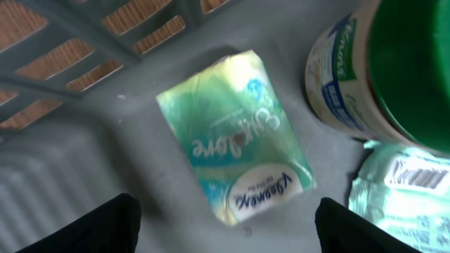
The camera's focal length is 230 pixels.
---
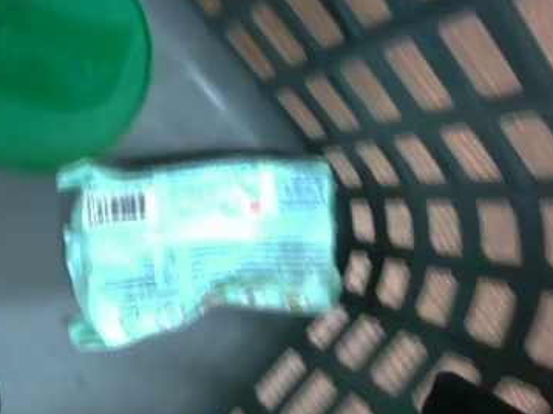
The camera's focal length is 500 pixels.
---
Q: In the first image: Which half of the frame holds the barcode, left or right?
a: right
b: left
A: a
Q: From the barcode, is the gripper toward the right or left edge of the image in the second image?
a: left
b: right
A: b
